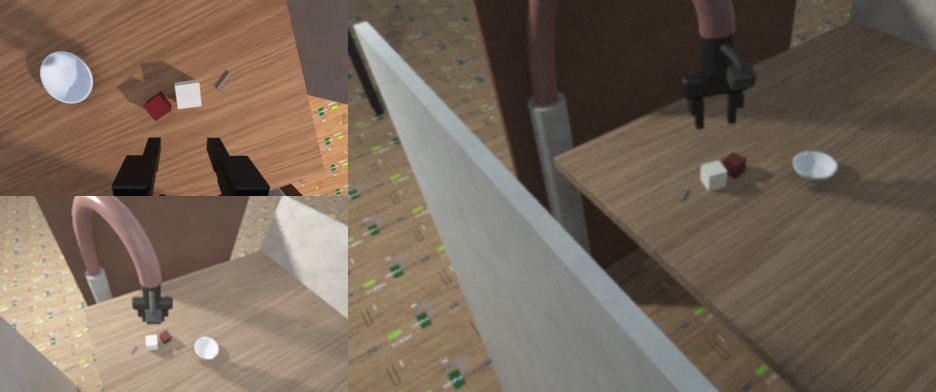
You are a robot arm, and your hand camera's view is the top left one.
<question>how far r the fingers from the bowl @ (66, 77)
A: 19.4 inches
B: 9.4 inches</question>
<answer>B</answer>
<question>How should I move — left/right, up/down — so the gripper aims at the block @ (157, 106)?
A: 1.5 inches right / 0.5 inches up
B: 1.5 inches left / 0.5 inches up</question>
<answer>B</answer>
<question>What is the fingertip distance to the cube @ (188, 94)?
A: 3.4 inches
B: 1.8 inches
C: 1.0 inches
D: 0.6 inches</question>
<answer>A</answer>
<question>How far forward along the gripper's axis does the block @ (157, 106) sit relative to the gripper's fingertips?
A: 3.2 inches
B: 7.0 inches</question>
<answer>A</answer>
